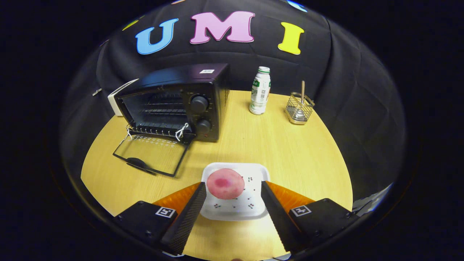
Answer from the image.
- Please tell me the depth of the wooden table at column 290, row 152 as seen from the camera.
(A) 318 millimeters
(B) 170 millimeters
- A
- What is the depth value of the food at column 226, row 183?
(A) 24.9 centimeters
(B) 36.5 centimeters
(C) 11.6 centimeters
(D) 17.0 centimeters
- A
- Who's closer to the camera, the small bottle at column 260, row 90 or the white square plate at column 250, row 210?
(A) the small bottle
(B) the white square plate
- B
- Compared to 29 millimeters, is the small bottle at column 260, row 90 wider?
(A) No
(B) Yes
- B
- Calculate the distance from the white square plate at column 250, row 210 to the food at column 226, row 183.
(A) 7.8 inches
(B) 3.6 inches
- B
